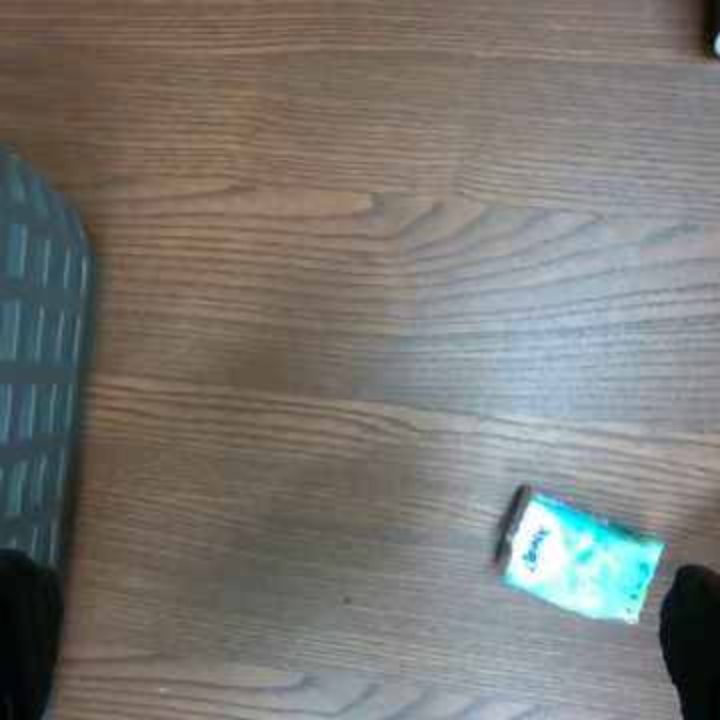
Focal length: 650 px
Query: Is the teal packet too wide for a 6.8 centimeters grip? (Y/N)
Result: N
Query: Should the teal packet go left or right if it is to be horizontally centred in this photo?
Result: left
